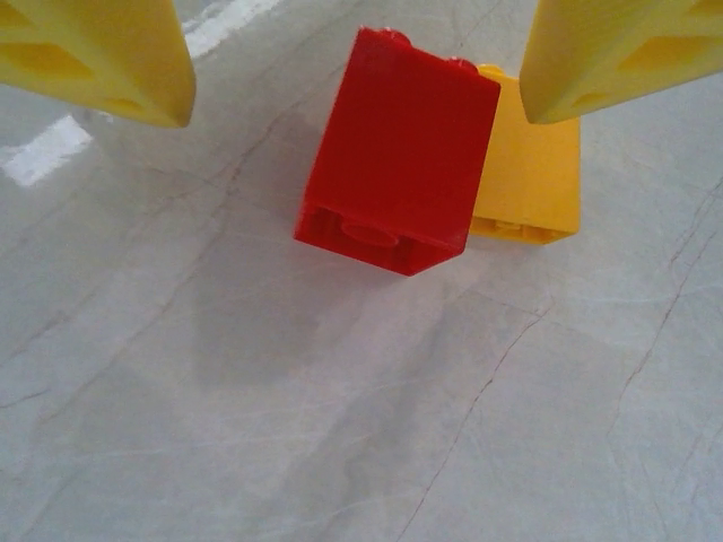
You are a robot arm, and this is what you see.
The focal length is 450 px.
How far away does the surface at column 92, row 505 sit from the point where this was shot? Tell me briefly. Its depth is about 90 mm.
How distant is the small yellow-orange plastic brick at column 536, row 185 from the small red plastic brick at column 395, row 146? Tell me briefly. Close to 45 mm.
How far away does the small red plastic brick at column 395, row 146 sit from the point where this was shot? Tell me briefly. Maybe 82 mm.
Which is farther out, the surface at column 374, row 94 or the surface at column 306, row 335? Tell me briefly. Probably the surface at column 306, row 335.
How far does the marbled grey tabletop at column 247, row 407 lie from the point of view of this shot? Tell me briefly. Depth: 100 mm.
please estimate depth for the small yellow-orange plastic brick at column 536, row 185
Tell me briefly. The camera is 108 mm from the small yellow-orange plastic brick at column 536, row 185.
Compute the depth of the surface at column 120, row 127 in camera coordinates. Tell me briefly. That's 103 mm.
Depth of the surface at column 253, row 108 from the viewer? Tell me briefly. That's 111 mm.
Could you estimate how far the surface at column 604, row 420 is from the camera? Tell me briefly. Maybe 119 mm.
